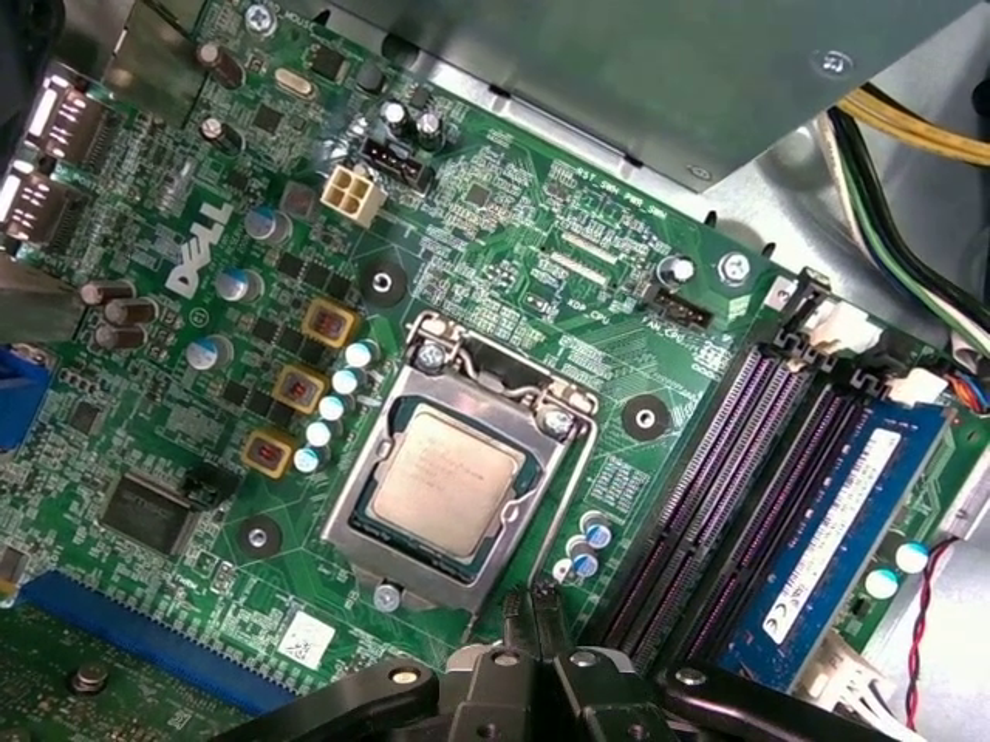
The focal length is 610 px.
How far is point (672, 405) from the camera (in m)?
0.156
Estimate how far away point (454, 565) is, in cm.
15.7
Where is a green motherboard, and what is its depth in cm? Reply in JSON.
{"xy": [520, 243], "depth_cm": 15.4}
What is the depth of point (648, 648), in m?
0.159
